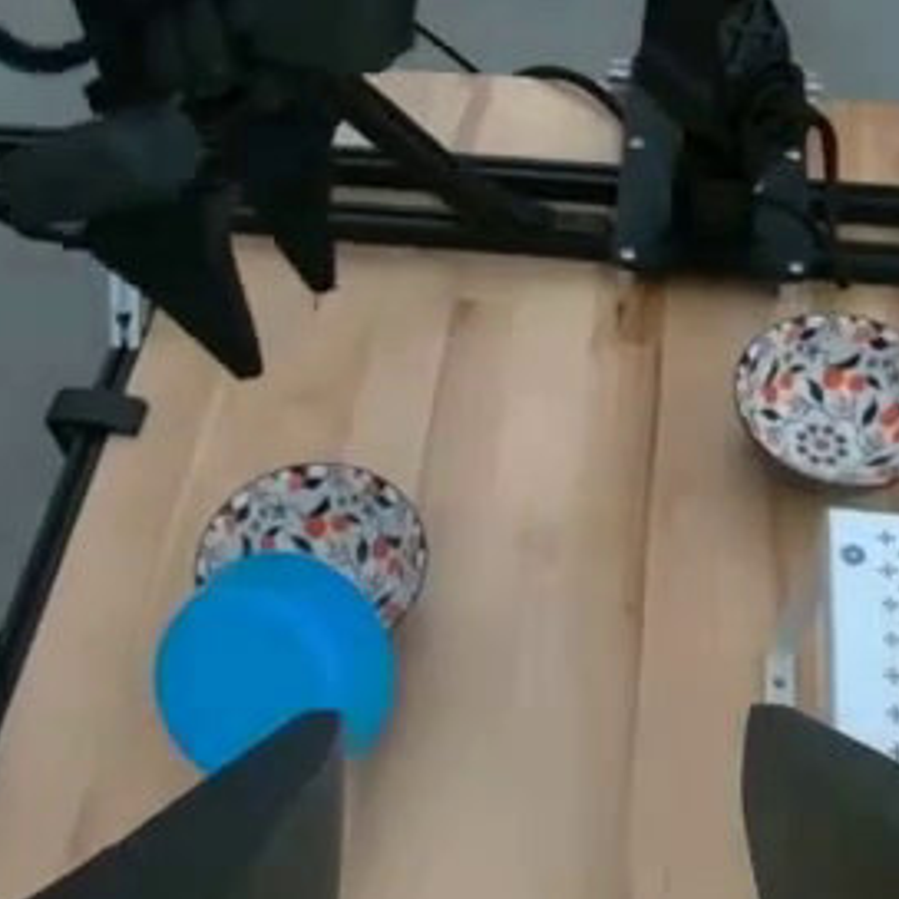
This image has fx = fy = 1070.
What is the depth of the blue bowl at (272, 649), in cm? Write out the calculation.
Physical size ≈ 10.9 cm
Edges: (157, 672), (387, 646)
Apparent size = √((387 − 157)² + (672 − 646)²) = 231 px
Depth = focal length × physical size ÷ apparent size = 1070 × 10.9 ÷ 231 = 50.5 cm
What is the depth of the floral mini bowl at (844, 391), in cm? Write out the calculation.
Physical size ≈ 10.0 cm
Edges: (844, 315), (844, 484)
Apparent size = 484 − 315 = 169 px
Depth = focal length × physical size ÷ apparent size = 1070 × 10.0 ÷ 169 = 63.3 cm
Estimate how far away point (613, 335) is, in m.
0.69
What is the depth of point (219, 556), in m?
0.57
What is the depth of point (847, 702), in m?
0.42
